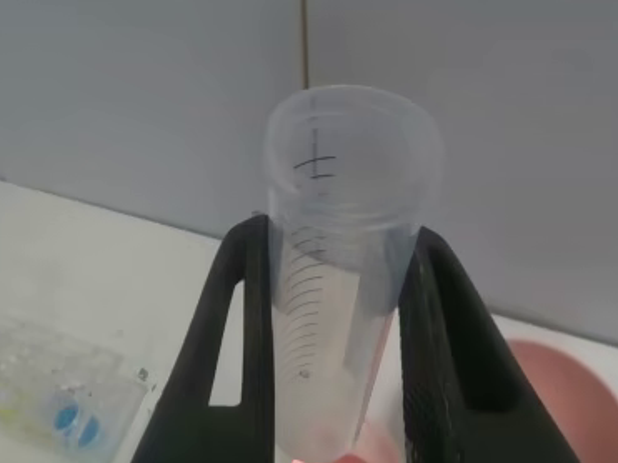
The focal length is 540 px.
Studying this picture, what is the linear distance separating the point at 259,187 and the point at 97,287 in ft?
0.705

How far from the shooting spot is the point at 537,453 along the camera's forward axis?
2.83 inches

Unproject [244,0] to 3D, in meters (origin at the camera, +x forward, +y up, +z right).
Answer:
(0.354, 0.148, -0.042)

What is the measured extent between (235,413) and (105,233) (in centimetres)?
57.5

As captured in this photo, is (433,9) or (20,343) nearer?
(433,9)

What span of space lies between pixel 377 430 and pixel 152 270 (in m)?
0.286

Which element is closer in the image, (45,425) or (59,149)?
(45,425)

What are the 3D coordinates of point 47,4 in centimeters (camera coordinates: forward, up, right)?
(41.1, 17.3, -19.9)

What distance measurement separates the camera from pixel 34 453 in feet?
1.514

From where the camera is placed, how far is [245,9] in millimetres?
358

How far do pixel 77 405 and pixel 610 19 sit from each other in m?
0.494

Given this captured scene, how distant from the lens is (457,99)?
0.361 metres

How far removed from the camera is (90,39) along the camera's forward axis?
1.394 feet

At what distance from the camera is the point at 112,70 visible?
44.6cm

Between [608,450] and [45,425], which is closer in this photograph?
[608,450]

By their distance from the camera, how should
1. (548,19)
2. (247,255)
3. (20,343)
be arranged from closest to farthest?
(247,255) < (548,19) < (20,343)

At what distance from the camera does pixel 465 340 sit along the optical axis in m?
0.093

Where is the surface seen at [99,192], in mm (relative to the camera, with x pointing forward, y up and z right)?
(608, 44, -239)

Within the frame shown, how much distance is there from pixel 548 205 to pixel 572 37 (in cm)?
13.7

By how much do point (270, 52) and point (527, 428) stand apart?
1.130 feet

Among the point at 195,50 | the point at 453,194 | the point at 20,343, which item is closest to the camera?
the point at 195,50

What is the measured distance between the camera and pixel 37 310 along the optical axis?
55.1 centimetres

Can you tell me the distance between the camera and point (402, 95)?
372 millimetres
